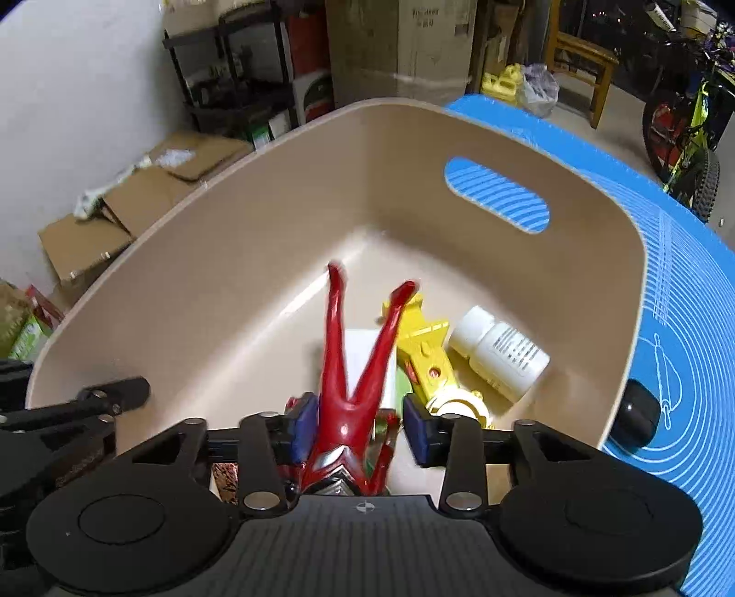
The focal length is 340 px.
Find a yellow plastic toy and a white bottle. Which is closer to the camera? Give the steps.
Yellow plastic toy: pixel (419, 343), depth ≈ 21.6 cm
White bottle: pixel (504, 357), depth ≈ 19.5 cm
Compare the depths: 19.5 < 21.6
Answer: white bottle
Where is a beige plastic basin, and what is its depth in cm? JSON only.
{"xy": [210, 307], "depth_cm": 19.9}
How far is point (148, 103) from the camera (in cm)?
72.9
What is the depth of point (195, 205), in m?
0.153
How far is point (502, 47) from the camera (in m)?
1.015
